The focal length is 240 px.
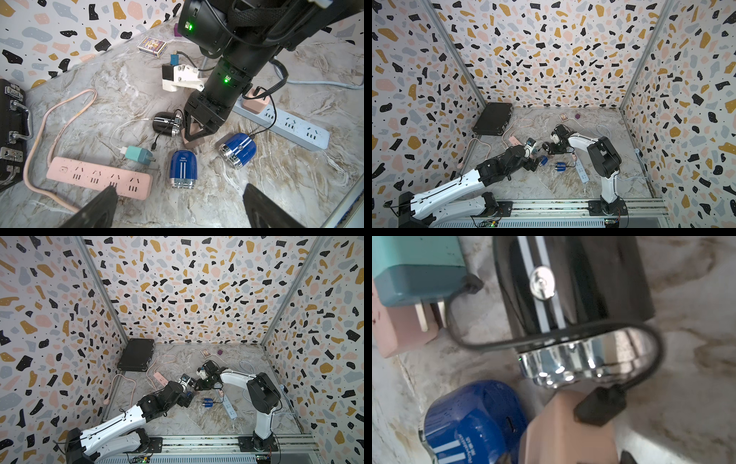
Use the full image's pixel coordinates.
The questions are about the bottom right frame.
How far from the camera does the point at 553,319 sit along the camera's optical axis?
77 mm

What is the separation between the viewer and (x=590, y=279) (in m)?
0.069

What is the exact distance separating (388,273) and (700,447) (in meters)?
0.152

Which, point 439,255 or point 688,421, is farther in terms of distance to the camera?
point 439,255

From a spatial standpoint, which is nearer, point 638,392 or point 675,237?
point 675,237

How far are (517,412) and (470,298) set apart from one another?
7.0 cm

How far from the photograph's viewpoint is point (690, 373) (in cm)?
8.9

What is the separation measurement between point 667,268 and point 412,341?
6.00 inches

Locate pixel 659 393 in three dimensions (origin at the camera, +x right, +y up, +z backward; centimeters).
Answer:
(4.3, -1.6, -9.7)

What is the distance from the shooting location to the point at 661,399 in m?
0.098

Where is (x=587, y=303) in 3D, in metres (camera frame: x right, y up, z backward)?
(0.010, 0.013, -0.070)

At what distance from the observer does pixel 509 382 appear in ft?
0.487

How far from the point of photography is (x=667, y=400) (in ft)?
0.315

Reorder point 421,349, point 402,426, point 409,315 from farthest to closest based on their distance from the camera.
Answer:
point 402,426
point 421,349
point 409,315

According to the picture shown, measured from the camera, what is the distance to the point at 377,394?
0.901ft

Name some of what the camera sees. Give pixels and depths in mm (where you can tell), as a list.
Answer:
- black cable (660,346)
- black electric shaver (572,256): 70 mm

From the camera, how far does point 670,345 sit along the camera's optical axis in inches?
3.54
